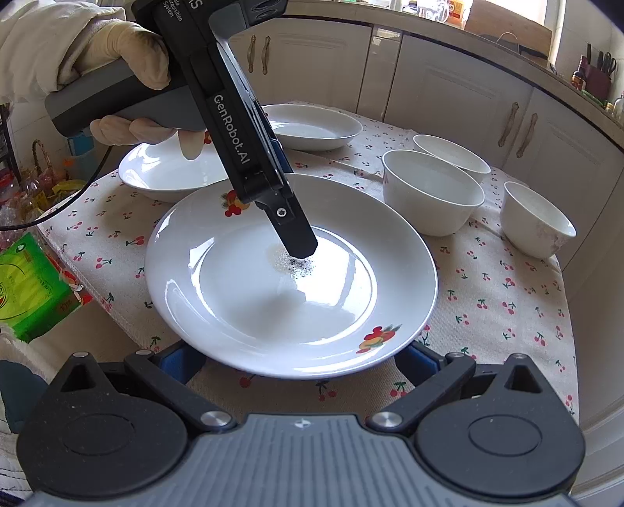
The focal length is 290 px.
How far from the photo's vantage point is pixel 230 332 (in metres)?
0.139

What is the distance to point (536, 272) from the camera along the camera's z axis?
246mm

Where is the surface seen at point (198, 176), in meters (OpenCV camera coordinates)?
(-0.111, -0.097, 0.286)

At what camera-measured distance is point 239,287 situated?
0.543 feet

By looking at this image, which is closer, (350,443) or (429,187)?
(350,443)

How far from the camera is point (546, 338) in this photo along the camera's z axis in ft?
0.593

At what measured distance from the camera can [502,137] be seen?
1.945 feet

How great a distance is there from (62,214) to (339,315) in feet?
1.014

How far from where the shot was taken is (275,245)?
0.193 metres

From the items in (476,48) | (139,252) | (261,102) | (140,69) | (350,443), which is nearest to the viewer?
(350,443)

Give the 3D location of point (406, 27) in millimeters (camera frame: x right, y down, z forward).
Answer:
(263, -611, 514)

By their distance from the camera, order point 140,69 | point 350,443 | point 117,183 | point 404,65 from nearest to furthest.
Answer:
point 350,443, point 140,69, point 117,183, point 404,65

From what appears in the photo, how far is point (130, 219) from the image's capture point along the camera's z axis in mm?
238

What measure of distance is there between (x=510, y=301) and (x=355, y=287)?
0.159m

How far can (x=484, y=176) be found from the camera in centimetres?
28.3

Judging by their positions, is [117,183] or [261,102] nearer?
[117,183]

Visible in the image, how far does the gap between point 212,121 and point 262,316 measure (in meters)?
0.100

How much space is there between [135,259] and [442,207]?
0.250 metres

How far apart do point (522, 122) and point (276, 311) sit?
0.816 metres

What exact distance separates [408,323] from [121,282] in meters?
0.191

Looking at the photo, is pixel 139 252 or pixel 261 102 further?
pixel 261 102

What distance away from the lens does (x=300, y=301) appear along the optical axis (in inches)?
6.40

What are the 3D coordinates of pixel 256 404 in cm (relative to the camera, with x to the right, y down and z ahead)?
(-2.4, 7.0, 13.7)
